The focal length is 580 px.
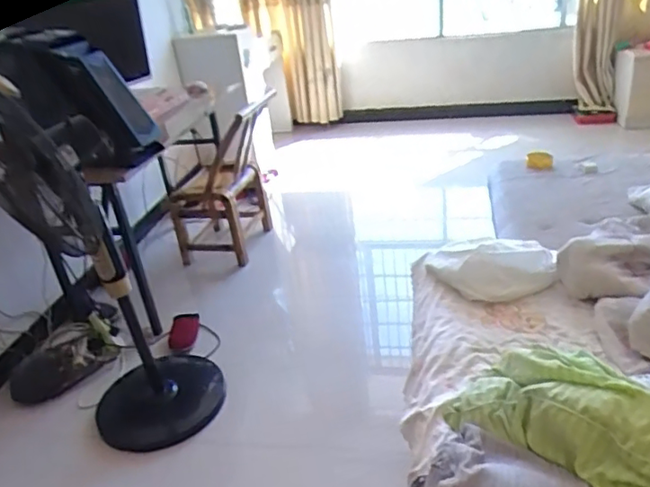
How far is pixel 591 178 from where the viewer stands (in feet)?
6.989

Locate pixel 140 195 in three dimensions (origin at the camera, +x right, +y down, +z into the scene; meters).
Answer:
(-0.869, -0.227, 2.796)

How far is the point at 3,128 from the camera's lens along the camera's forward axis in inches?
50.44

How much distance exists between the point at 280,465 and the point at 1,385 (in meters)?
1.010

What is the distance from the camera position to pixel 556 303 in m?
1.329

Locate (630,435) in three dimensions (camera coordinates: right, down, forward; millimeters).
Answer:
(460, 289, 858)

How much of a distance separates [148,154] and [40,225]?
41.4cm

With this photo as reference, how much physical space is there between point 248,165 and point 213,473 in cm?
127.5

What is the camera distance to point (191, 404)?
1897mm

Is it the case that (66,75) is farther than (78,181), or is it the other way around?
(66,75)

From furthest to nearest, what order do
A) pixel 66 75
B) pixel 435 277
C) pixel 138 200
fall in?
1. pixel 138 200
2. pixel 66 75
3. pixel 435 277

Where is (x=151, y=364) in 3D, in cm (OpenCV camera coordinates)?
(-60.5, 42.3, 206.6)

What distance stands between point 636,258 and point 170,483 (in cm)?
149.3

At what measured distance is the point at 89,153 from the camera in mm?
1498

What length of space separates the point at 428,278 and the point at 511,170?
94.5cm

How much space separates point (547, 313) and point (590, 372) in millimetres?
341

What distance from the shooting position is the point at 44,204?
4.684 ft

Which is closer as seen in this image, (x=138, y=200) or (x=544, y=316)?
(x=544, y=316)

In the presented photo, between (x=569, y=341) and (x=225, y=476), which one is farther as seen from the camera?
(x=225, y=476)

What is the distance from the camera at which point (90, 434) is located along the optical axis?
1870mm

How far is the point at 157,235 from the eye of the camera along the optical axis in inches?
108.91

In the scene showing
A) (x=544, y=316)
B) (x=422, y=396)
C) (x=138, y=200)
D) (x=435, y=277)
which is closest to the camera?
(x=422, y=396)

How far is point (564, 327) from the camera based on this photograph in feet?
4.075
